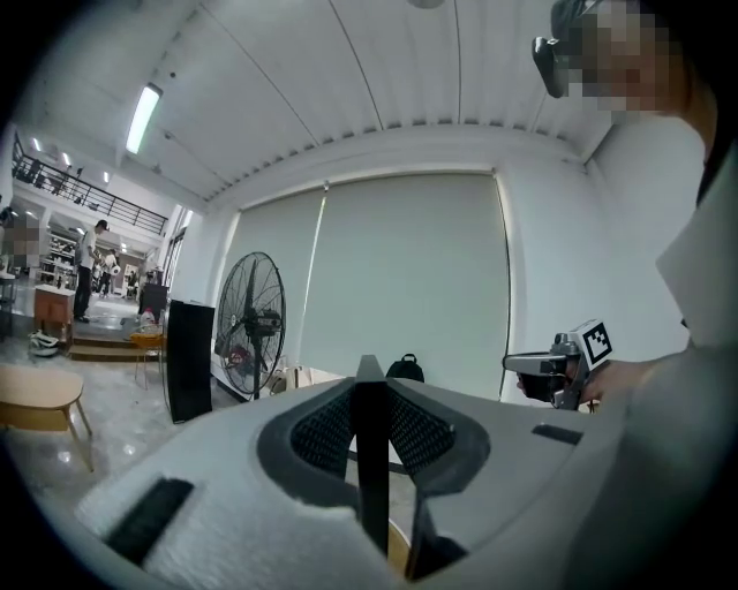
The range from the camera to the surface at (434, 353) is 1.20m.
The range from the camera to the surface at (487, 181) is 1.27m.
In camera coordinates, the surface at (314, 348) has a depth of 1.52m.
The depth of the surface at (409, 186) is 1.50m.
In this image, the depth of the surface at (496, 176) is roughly 1.24m.
